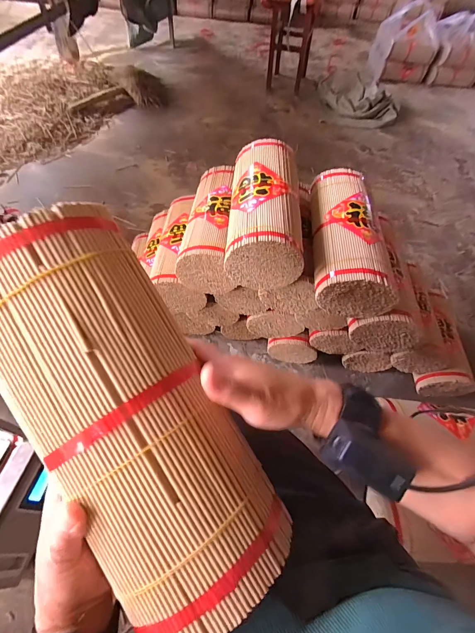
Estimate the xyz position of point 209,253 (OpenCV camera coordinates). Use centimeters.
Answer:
(-5.4, -12.3, 59.0)

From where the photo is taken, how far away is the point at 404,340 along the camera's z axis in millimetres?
643

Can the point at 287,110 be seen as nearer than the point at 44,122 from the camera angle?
No

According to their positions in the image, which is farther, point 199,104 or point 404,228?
point 199,104

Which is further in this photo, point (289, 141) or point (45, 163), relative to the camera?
point (289, 141)

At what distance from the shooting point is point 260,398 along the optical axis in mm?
235

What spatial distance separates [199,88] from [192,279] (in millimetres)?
2042

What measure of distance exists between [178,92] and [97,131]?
0.62m

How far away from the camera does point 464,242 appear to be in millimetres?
1447

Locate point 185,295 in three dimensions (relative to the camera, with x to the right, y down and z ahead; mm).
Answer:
(-120, -50, 707)

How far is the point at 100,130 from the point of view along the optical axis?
167.2cm

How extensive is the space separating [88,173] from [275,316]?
1.31 m

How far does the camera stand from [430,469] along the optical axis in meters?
0.26

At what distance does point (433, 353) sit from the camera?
32.23 inches

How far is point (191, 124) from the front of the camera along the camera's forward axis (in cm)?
180.1

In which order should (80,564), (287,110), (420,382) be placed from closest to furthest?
(80,564) < (420,382) < (287,110)

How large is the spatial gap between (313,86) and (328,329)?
83.50 inches

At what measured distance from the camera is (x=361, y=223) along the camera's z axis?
0.57 meters

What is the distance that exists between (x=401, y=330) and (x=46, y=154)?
177.9 cm

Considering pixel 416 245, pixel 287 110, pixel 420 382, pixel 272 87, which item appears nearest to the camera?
pixel 420 382

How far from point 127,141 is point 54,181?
1.547 feet

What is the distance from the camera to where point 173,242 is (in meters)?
0.76

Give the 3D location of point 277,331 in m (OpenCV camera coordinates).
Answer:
(0.109, 0.041, 0.837)
